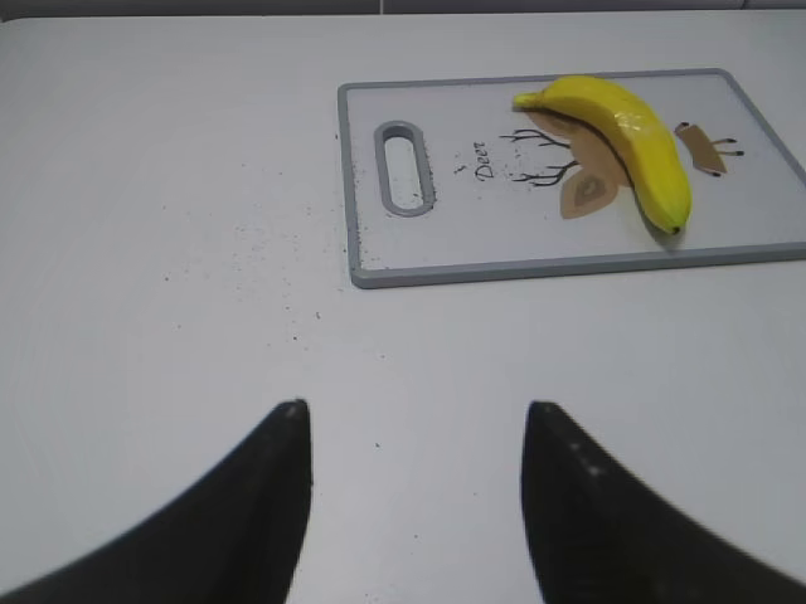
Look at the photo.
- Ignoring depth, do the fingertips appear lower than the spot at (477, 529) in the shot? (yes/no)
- No
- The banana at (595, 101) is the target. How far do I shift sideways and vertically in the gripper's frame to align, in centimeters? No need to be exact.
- Right: 14 cm, up: 4 cm
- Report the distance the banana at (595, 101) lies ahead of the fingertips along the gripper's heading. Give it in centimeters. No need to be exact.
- 40 cm
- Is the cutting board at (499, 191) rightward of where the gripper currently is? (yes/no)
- Yes
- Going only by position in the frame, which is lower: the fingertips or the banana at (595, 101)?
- The fingertips
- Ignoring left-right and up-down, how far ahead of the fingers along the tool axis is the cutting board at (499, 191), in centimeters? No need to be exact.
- 36 cm
